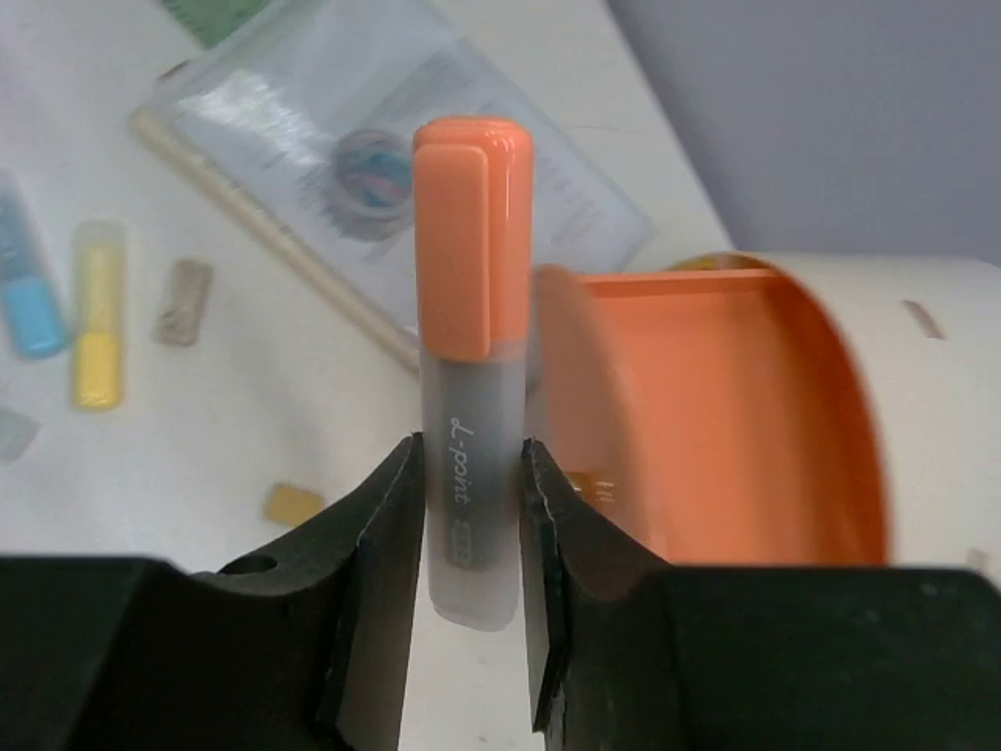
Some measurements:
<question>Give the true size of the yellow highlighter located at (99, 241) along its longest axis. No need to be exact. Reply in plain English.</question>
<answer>It measures roughly 13cm.</answer>
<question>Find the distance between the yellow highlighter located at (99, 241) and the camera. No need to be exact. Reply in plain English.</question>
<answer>40cm, roughly.</answer>
